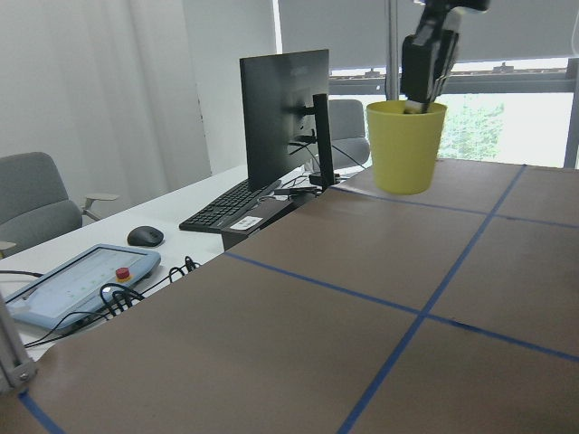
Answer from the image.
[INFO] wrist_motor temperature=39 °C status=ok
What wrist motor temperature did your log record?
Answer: The log recorded a wrist motor temperature of 39 °C.
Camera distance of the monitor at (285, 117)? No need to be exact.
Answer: 1128 mm
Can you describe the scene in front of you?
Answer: A brown work surface marked with blue lines fills the foreground, and a yellow cup is near a dark gripper-like part at the upper right. Beyond it is a white desk with a monitor, a keyboard, a mouse and a pale tablet-like device with a red button. Grey office chairs, a pale curtain and windows with blinds are in the background.
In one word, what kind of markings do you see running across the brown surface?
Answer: Lines
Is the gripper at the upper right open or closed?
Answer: Can't tell from this view
